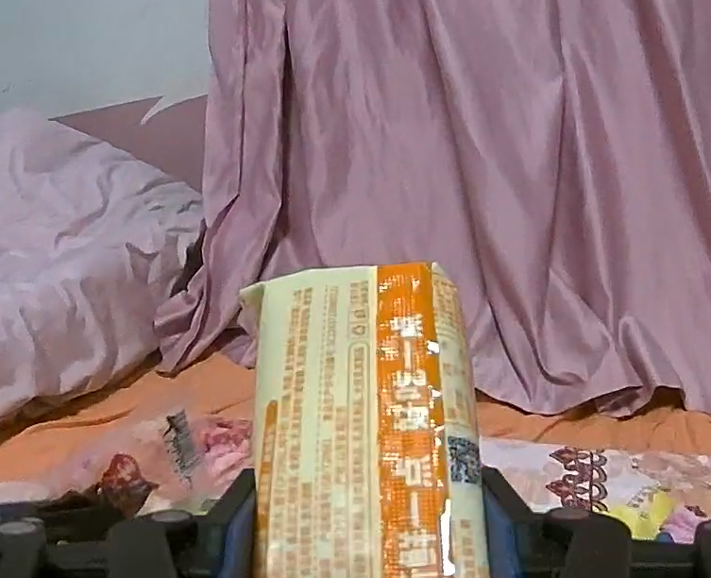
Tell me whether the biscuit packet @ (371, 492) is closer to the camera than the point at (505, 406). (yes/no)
Yes.
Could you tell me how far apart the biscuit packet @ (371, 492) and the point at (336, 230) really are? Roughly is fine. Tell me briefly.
The distance separating the biscuit packet @ (371, 492) and the point at (336, 230) is roughly 95 centimeters.
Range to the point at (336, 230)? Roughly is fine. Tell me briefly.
From the viewpoint of this photo, the point at (336, 230) is 106 centimeters away.
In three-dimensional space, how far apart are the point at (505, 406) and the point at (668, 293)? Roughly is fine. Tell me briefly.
The point at (505, 406) and the point at (668, 293) are 28 centimeters apart.
